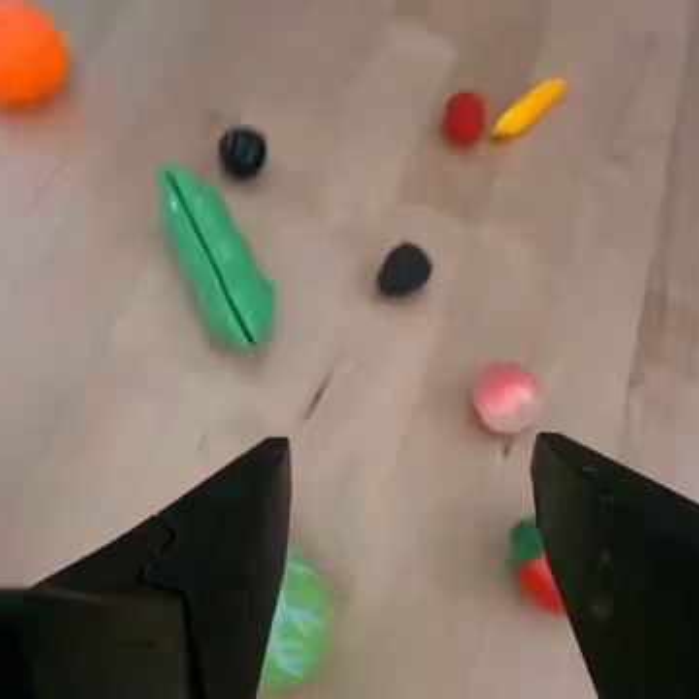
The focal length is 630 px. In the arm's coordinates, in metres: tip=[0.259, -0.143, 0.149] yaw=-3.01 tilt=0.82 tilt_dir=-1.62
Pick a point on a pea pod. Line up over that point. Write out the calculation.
Pea pod: pixel (232, 288)
Where the gripper would land: (302, 563)
Error right in the image: about -0.032 m
Error up in the image: about 0.109 m
Image right, in the arm's axes = (cos(yaw), sin(yaw)) = (cos(-3.01), sin(-3.01)) = (-0.991, -0.131)
Image up, in the arm's axes = (-sin(yaw), cos(yaw)) = (0.131, -0.991)
Move = error right * image right + error up * image up = -0.032 * (-0.991, -0.131) + 0.109 * (0.131, -0.991) = (0.046, -0.104) m
New position = tip + move = (0.259, -0.143) + (0.046, -0.104) = (0.305, -0.247) m
Length of the move = sqrt(0.046^2 + (-0.104)^2) = 0.114 m
Lined up before the move (within 0.02 m)? 0.114 >= 0.02, so no
